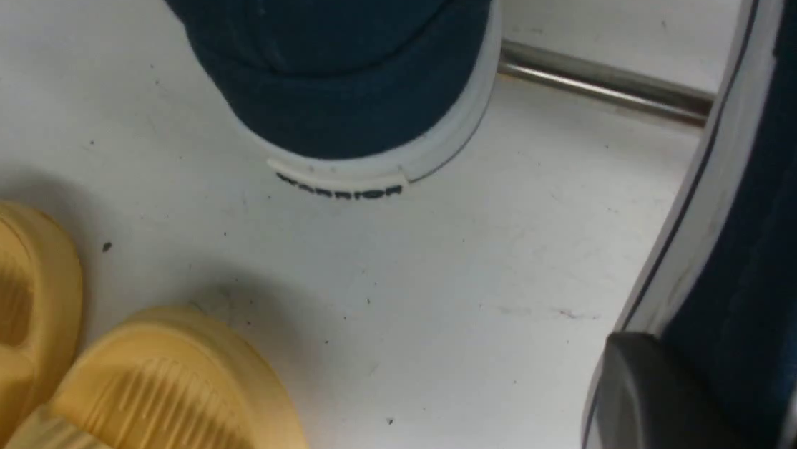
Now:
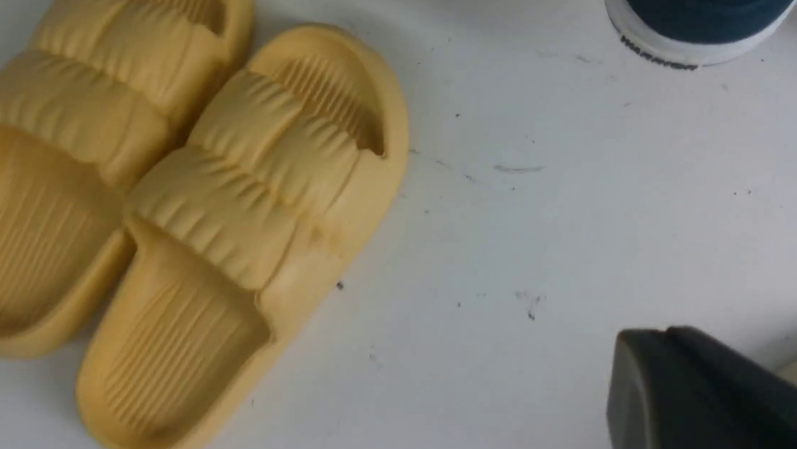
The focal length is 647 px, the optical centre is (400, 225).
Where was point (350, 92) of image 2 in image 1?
[216, 410]
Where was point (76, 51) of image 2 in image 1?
out of view
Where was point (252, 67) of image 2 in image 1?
[61, 396]
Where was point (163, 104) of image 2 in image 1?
out of view
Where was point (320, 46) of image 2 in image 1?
[166, 346]
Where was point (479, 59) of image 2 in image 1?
[415, 324]
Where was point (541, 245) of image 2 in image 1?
out of view
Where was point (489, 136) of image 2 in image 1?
[445, 447]
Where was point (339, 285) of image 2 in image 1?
out of view
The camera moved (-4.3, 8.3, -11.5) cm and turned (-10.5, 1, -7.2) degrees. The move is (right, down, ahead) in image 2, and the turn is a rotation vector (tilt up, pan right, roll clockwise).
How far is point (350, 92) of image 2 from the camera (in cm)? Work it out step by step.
Same point in image 1: (216, 410)
Lens distortion: small
Without the rotation = (216, 410) rotated by (10.5, -1, 7.2) degrees = (196, 263)
Shift in y = 263 - 92 = 171 px
Pixels from centre = 263 - 225 = 38 px
Depth = (focal length × move down - pixels from centre × move ahead) / shift = (647 × 8.3 - 38 × (-11.5)) / 171 = (5370.1 - (-437)) / 171 = 5807.1 / 171 = 34.0 cm
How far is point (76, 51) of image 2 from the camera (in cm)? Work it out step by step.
Same point in image 1: out of view, so can't triangulate
Depth by eye ≈ 32.8 cm
